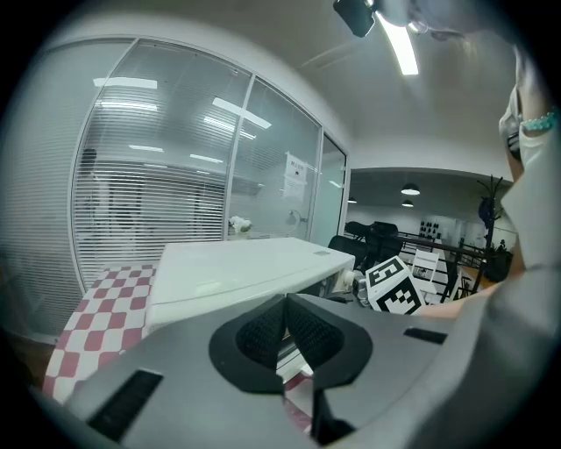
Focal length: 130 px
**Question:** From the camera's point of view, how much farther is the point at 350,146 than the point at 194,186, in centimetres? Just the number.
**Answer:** 132.8

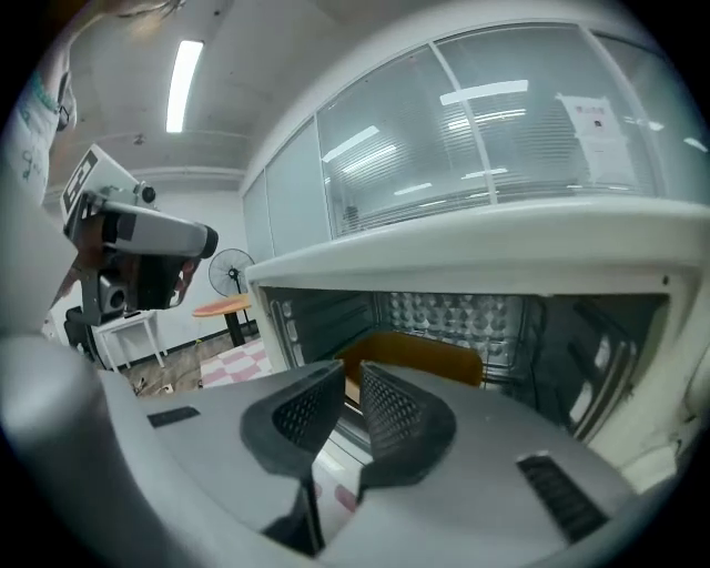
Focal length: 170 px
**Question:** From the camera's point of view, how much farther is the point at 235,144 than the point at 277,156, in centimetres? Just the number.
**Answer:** 46.9

